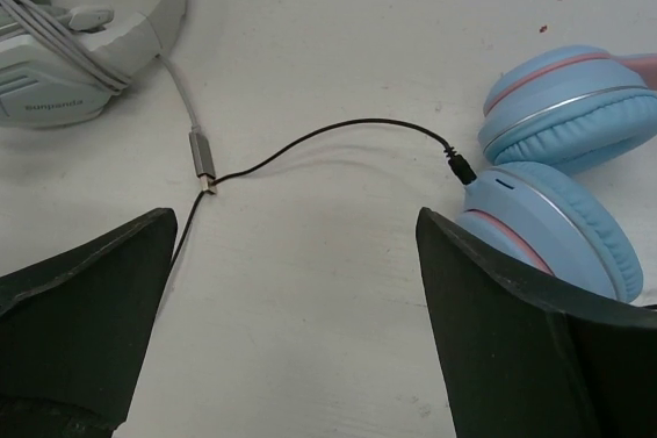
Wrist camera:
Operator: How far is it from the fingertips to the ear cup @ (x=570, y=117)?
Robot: 14.1 cm.
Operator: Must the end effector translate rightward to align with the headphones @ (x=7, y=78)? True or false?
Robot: False.
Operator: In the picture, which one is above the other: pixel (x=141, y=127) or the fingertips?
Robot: Pixel (x=141, y=127).
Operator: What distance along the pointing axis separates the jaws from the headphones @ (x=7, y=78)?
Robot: About 15.8 cm.
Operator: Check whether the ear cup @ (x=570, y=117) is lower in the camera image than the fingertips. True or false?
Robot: False.
